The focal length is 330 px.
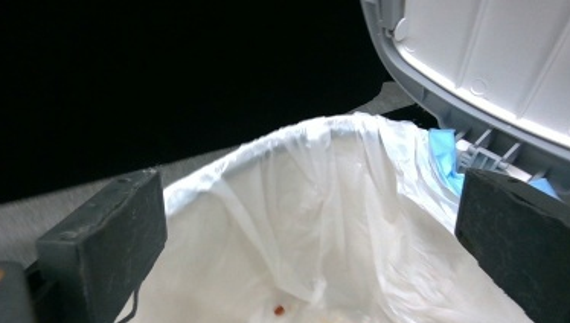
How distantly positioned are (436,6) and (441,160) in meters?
0.077

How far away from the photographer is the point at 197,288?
21.1 centimetres

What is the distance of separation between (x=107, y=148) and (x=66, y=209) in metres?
0.427

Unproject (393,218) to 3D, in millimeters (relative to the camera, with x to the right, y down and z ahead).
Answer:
(75, 39, 229)

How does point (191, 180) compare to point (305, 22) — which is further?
point (305, 22)

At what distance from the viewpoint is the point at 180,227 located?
6.75 inches

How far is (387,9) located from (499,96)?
0.071 meters

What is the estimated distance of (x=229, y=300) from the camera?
25.3 cm

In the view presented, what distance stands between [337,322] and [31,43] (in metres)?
0.911

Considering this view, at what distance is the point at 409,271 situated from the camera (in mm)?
233

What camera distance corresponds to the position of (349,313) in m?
0.301

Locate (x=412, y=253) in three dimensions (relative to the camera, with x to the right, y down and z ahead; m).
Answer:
(0.085, 0.062, 0.224)

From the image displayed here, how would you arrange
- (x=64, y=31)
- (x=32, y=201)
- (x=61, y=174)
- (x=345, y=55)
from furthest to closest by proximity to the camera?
(x=32, y=201)
(x=61, y=174)
(x=345, y=55)
(x=64, y=31)

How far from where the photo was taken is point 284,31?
88.7 cm

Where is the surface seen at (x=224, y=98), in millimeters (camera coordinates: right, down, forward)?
(-177, -186, 970)

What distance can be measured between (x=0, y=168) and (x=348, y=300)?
1145mm

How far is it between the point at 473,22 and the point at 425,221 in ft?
0.338

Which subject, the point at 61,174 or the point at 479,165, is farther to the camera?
the point at 61,174

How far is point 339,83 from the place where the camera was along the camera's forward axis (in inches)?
40.10

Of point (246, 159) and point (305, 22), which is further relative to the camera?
point (305, 22)

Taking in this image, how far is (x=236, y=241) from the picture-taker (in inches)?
8.40

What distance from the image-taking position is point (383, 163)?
7.95 inches

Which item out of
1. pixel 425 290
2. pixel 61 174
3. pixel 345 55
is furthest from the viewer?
pixel 61 174
